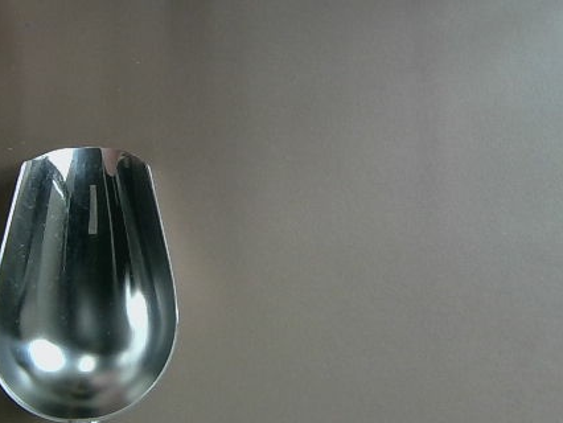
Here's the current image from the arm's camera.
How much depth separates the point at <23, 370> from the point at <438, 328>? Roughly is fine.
about 78 millimetres
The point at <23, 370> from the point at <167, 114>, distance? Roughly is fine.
about 164 millimetres
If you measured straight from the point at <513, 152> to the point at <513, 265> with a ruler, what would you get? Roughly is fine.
about 71 millimetres
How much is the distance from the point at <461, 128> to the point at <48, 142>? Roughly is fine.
about 253 millimetres
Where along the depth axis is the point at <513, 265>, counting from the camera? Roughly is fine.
about 398 millimetres
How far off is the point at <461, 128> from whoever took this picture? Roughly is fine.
about 393 millimetres
